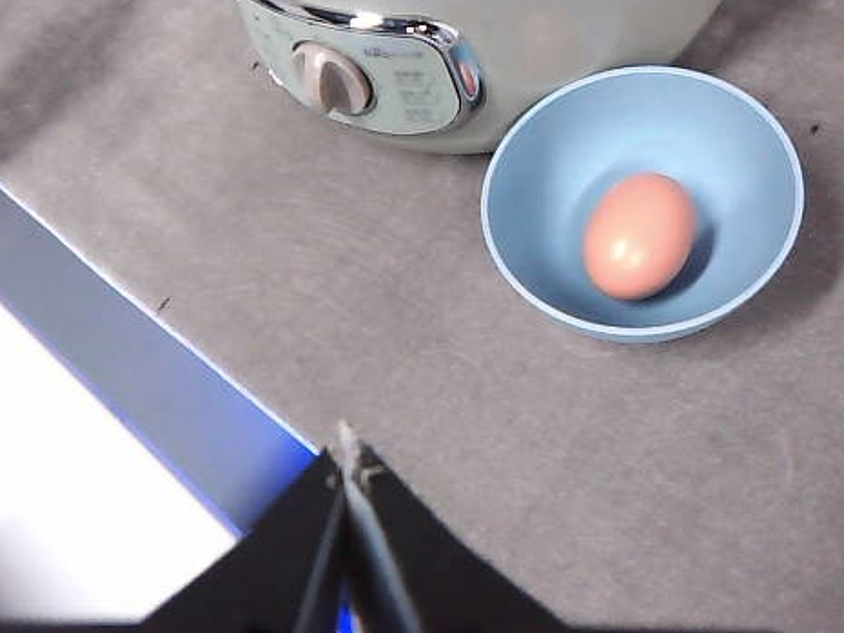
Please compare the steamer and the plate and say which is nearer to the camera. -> steamer
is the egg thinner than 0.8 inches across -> No.
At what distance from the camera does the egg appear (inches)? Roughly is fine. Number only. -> 13
